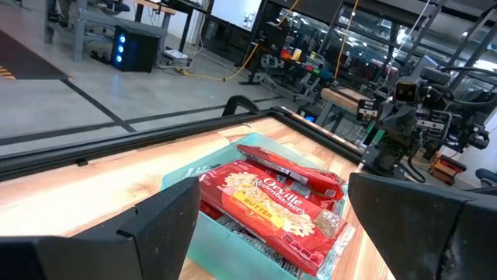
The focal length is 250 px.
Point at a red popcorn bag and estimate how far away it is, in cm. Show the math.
Location: (299, 229)
Edge pixels: (211, 171), (339, 256)
Apparent size = sqrt((339 - 211)^2 + (256 - 171)^2) = 154 px
Physical size: about 16.3 cm
Distance from the camera = focal length * physical size / apparent size = 250 * 16.3 / 154 = 26.5 cm
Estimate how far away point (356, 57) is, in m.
3.368
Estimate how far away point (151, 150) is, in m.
0.422
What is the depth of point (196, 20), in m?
3.471
